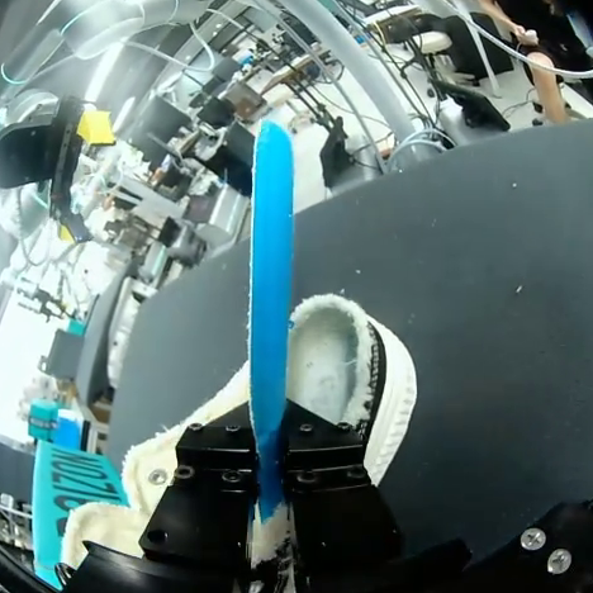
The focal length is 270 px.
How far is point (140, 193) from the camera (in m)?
1.794
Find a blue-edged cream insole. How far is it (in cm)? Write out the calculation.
Pixel: (267, 286)
Opposite edges: (250, 319), (288, 320)
Size in the image = √((288 − 250)² + (320 − 319)²) = 38 px
Real size ≈ 1.0 cm
Distance = focal length × real size / size in the image = 270 × 1.0 / 38 = 7.1 cm
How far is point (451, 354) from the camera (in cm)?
11.5
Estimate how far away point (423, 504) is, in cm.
8.9
